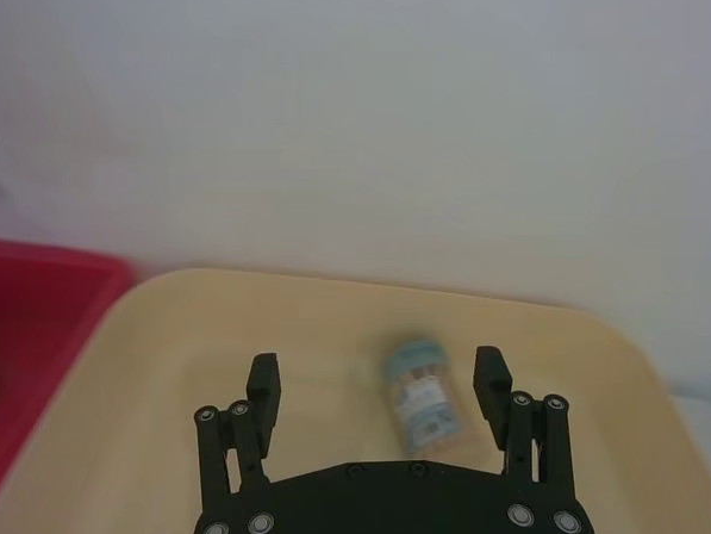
camera depth of the surface at x=466, y=387 (centimetres):
35.9
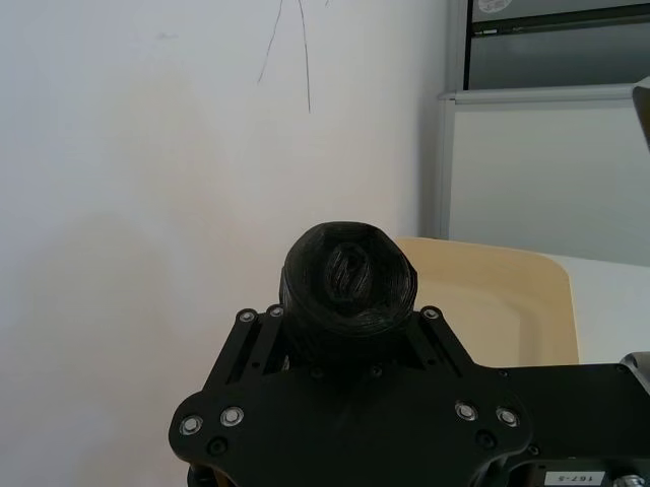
camera depth of the surface at x=530, y=202 (centimetres):
85.0
